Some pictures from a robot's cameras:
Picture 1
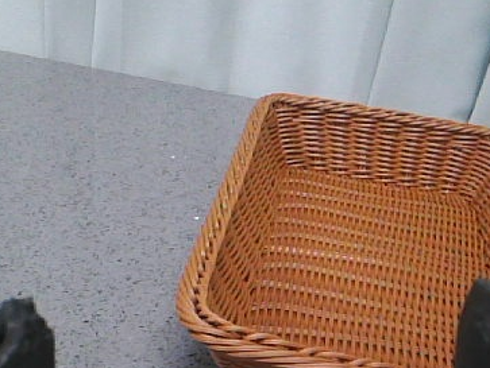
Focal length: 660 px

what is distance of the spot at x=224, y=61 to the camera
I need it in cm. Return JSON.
{"value_cm": 74.6}

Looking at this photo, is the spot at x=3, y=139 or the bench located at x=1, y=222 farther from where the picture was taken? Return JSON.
{"value": "spot at x=3, y=139"}

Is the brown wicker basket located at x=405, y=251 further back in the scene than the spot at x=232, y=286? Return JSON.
{"value": true}

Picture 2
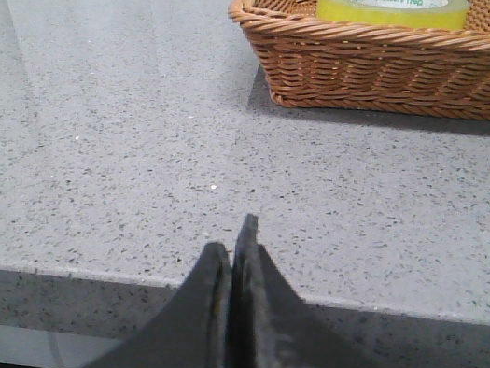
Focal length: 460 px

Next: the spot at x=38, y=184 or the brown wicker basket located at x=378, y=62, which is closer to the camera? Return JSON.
{"value": "spot at x=38, y=184"}

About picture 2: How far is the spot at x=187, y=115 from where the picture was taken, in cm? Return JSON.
{"value_cm": 31.4}

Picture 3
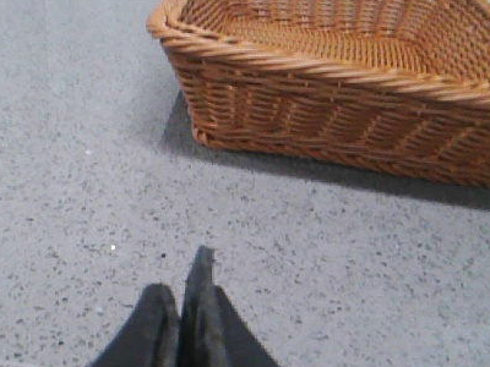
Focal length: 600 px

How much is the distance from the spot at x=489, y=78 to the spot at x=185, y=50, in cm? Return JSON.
{"value_cm": 24.0}

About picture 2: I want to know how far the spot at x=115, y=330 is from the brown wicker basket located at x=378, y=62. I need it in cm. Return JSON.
{"value_cm": 21.1}

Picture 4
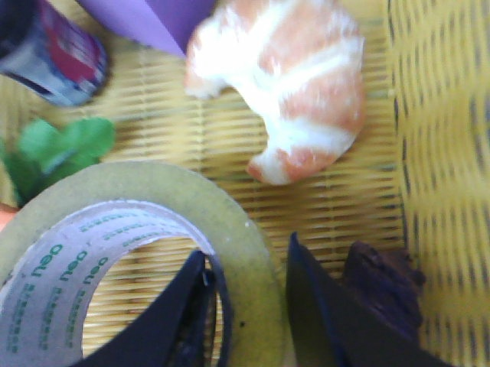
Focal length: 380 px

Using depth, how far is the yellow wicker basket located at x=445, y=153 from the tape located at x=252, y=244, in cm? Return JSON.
{"value_cm": 11.6}

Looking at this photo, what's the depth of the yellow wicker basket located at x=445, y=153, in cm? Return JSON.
{"value_cm": 17.5}

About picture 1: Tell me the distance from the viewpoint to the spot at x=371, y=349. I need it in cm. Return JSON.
{"value_cm": 39.6}

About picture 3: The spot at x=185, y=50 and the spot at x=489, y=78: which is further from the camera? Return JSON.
{"value": "spot at x=489, y=78"}

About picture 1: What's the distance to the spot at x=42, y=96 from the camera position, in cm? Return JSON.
{"value_cm": 68.5}

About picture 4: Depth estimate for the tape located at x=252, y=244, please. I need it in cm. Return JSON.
{"value_cm": 10.8}

